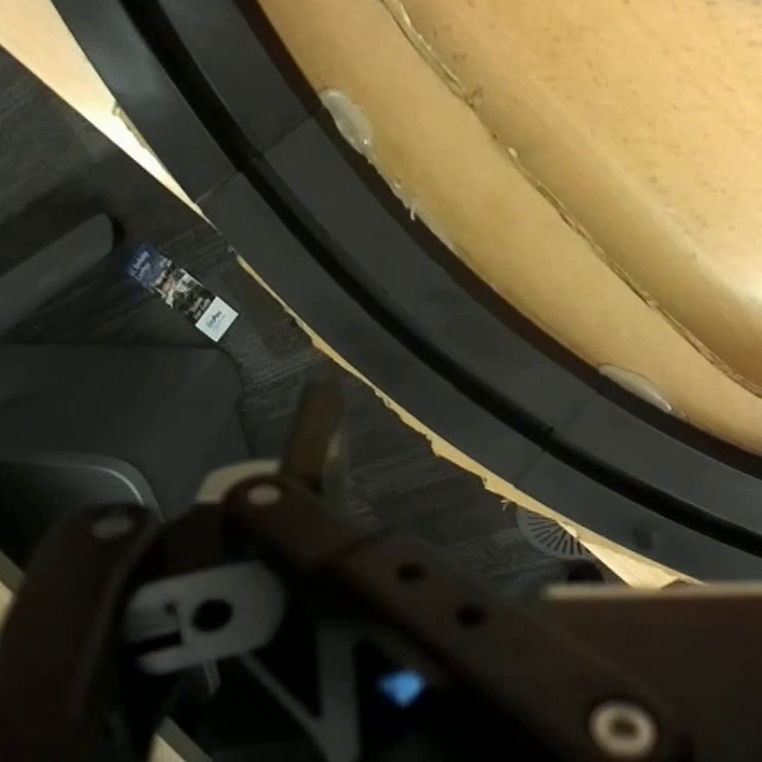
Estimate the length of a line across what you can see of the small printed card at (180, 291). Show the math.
True size ≈ 22.4 cm
Edge pixels: (132, 253), (228, 328)
Size in the image = √((228 - 132)² + (328 - 253)²) = 122 px
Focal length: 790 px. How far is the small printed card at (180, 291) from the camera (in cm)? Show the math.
Distance from the camera = focal length × true size / size in the image = 790 × 22.4 / 122 = 145.0 cm
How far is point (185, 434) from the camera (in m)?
1.346
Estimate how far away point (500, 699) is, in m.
0.073
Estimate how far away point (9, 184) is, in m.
1.474
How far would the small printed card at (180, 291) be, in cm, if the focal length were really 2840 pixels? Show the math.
Distance from the camera = focal length × true size / size in the image = 2840 × 22.4 / 122 = 521.4 cm
